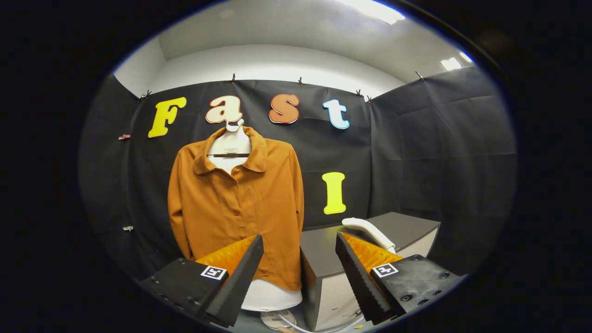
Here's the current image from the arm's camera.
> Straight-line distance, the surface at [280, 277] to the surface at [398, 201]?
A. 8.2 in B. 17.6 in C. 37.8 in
C
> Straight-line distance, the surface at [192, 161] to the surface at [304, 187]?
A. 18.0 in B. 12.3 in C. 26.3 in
C
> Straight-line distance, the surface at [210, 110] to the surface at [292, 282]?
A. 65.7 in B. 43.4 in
B
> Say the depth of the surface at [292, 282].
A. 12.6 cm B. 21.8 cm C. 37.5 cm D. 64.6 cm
C
